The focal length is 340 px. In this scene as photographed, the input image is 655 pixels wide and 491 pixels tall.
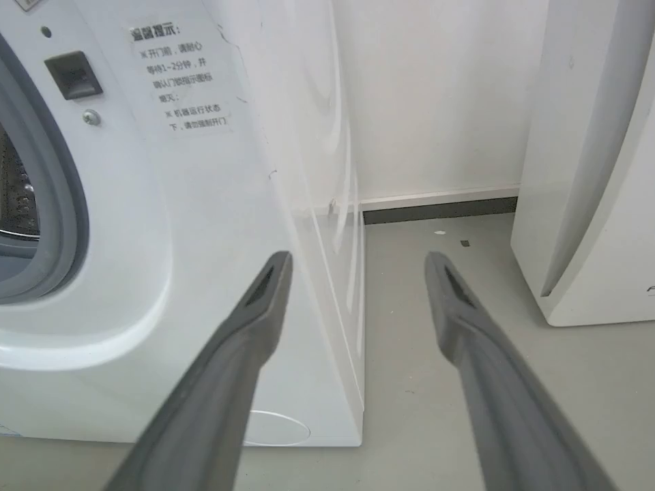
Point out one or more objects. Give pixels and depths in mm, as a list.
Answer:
- grey floor (633, 409): 411 mm

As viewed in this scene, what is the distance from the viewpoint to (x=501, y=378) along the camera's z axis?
2.66 inches

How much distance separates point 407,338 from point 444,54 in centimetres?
50.7

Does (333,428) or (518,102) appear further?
(518,102)

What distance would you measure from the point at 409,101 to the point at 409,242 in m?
0.30

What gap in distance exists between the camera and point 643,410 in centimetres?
40.7

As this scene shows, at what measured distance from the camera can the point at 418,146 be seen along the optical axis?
0.69m

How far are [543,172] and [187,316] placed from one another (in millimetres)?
501

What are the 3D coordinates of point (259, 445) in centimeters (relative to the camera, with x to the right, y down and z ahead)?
(-9.2, 27.2, 45.9)

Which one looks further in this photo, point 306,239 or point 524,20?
point 524,20

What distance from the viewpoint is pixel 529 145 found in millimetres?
509

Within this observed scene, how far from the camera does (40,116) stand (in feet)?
0.67

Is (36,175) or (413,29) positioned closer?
(36,175)

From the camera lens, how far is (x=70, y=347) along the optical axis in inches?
14.10

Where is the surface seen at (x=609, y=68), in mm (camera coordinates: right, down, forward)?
(280, -177, 304)

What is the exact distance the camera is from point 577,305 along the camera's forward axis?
1.543ft

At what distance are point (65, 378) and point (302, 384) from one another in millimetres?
257

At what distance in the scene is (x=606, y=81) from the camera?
311mm
